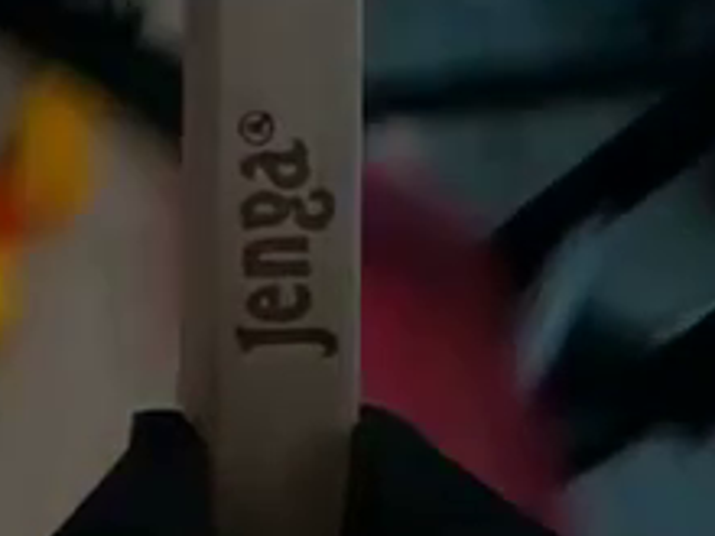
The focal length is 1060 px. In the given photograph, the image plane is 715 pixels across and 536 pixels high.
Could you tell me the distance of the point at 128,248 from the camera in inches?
20.07

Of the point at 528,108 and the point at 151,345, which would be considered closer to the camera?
the point at 151,345

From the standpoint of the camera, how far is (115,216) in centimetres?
51.9

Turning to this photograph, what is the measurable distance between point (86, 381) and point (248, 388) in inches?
13.83

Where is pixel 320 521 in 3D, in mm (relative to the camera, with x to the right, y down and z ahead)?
(-4, 24, 100)

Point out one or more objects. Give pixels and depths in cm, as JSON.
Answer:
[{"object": "tan wooden block", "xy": [274, 183], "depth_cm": 10.4}]

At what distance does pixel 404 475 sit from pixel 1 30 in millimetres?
495

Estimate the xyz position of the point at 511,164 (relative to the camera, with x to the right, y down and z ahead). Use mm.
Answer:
(92, -64, 677)

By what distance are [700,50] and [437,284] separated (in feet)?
0.644

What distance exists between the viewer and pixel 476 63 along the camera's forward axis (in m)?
0.633

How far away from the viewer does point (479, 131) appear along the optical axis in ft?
2.168

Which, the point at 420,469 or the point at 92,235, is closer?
the point at 420,469

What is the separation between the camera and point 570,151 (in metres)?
0.671

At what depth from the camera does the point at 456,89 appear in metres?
0.634

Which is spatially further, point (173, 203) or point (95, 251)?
point (173, 203)

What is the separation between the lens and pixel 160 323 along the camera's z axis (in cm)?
49.5

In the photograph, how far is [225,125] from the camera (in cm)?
10.4

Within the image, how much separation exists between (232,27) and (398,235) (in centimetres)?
54.9
